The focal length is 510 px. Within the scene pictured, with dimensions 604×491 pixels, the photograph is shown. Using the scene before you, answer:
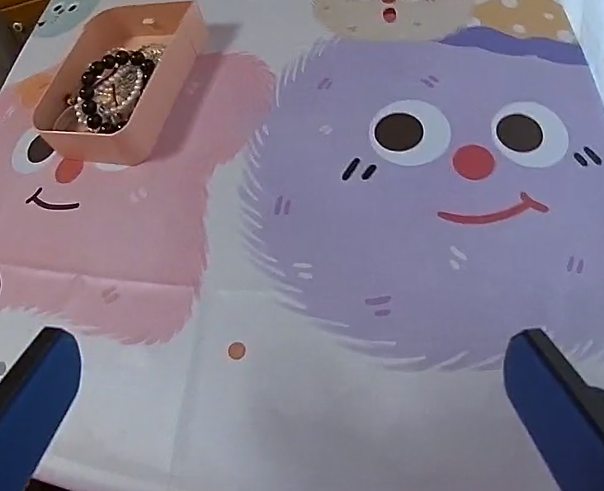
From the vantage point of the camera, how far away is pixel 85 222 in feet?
1.370

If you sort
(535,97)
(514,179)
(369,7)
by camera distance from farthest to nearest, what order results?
(369,7), (535,97), (514,179)

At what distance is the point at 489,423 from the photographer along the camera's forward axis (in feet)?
0.960

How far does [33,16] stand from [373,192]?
50.84 inches

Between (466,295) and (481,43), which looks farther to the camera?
(481,43)

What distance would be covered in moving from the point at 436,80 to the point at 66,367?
398mm

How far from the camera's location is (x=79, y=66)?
47.8cm

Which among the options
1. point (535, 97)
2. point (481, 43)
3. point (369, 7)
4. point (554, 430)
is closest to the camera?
point (554, 430)

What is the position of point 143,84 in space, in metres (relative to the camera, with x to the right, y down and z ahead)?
(-0.155, -0.154, 0.457)

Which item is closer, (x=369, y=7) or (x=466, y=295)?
(x=466, y=295)

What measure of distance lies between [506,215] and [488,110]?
10.1 centimetres

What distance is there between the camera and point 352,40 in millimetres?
457

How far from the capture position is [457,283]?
33.7 cm

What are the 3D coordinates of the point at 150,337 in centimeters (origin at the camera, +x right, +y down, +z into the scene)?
(-11.1, 7.0, 36.0)

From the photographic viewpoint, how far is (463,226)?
35.4 cm

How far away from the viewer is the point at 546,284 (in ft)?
1.060

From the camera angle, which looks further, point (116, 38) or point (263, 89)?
point (116, 38)

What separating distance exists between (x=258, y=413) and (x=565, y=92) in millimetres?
362

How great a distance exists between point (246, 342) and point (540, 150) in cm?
27.0

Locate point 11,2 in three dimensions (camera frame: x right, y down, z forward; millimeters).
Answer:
(-820, -658, 1127)

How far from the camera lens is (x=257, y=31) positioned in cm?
48.7

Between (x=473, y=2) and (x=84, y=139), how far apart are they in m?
0.405

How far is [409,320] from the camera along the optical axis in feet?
1.092
